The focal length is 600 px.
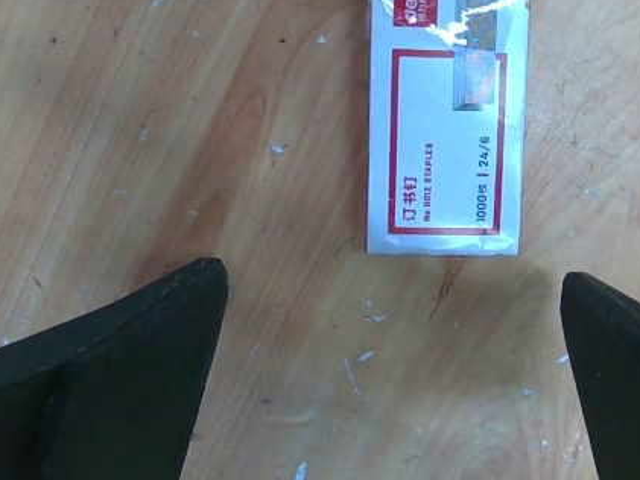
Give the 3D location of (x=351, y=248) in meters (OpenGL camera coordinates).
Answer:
(0.008, -0.002, -0.155)

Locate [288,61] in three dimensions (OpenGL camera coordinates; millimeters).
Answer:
(-8, 45, -148)

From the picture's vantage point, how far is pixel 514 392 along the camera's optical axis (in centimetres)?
16.0

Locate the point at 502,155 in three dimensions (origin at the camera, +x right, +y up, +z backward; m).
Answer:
(0.043, 0.020, -0.135)

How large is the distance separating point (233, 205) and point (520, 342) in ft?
0.28

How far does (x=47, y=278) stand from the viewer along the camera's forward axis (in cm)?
15.9

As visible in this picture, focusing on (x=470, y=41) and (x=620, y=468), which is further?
(x=470, y=41)

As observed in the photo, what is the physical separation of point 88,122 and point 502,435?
136 millimetres

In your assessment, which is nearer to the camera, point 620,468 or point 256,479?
point 620,468

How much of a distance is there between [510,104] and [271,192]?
6.3cm

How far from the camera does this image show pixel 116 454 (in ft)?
0.34

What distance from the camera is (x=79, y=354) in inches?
3.65

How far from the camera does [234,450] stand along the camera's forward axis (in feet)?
0.54

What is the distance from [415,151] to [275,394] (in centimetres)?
7.5

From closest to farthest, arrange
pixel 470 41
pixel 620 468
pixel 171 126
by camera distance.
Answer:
pixel 620 468, pixel 470 41, pixel 171 126

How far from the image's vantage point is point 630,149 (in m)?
0.15

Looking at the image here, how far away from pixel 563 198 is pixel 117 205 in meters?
0.12

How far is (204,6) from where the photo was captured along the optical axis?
14.7 cm

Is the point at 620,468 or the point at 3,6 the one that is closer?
the point at 620,468

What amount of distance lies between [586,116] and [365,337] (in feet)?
0.27

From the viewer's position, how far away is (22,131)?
0.502 ft

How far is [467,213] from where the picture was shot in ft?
0.45

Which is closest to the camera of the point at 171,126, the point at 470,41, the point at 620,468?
the point at 620,468
